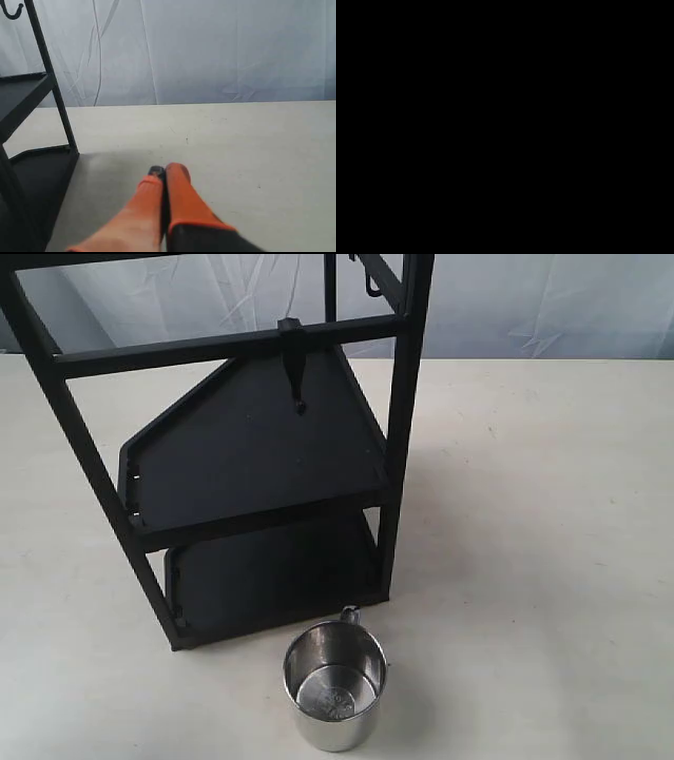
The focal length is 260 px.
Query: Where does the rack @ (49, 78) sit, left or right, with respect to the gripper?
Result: left
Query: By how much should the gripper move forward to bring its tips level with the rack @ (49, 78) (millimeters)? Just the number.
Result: 327
